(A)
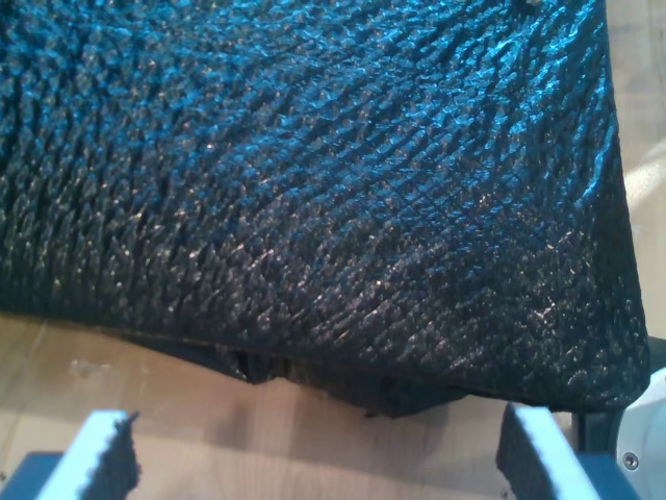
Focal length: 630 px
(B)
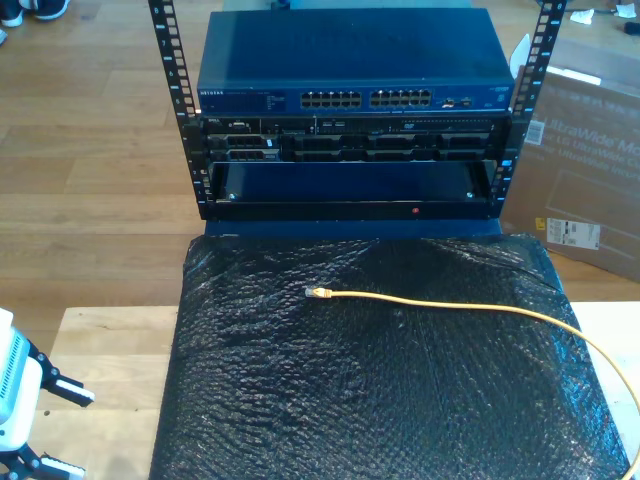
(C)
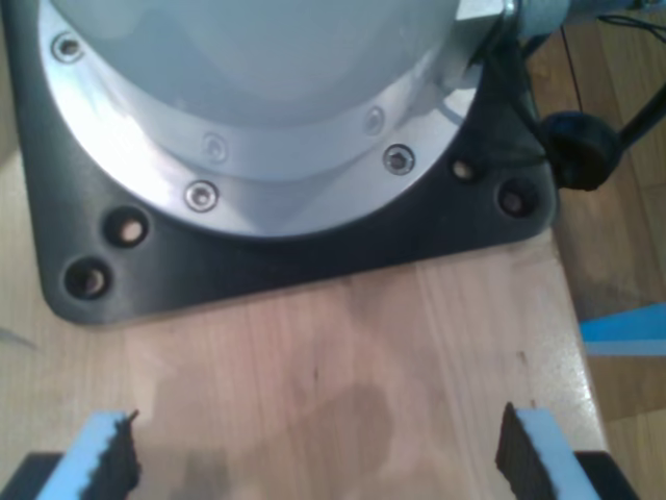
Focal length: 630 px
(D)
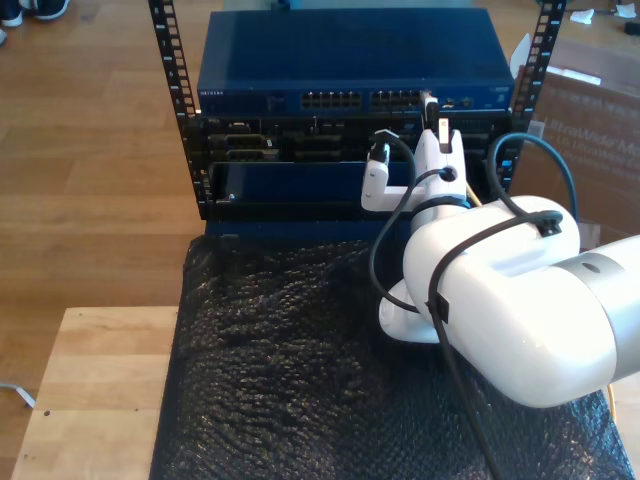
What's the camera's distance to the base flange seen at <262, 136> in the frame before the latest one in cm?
14.6 centimetres.
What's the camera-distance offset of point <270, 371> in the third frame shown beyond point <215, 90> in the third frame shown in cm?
5.6 centimetres.
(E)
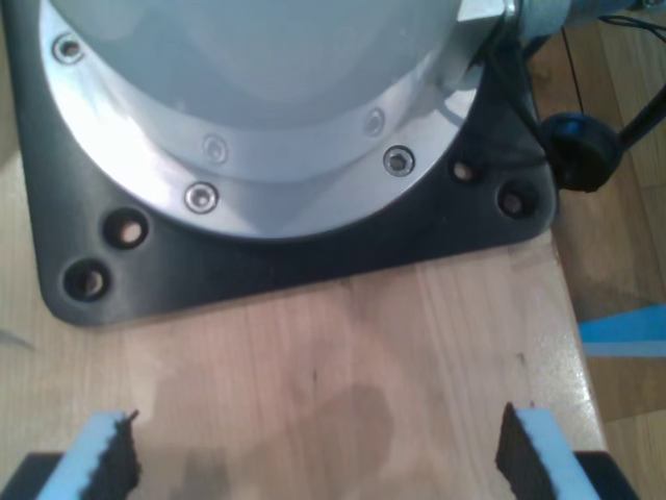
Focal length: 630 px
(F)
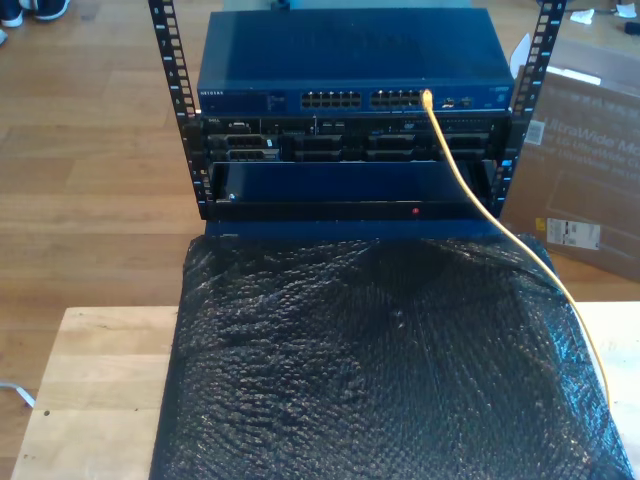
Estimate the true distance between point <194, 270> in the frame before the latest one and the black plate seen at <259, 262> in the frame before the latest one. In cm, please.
1.8 centimetres.
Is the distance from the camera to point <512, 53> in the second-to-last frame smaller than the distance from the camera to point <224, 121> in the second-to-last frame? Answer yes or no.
No.
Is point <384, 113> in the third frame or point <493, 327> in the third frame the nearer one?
Point <384, 113> in the third frame.
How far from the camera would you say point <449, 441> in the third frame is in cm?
18.1 centimetres.
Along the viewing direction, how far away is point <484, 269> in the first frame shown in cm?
25.1 centimetres.
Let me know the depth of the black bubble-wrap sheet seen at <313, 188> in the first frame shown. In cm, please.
25.2 centimetres.
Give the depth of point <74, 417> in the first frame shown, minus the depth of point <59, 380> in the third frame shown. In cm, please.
12.5 centimetres.
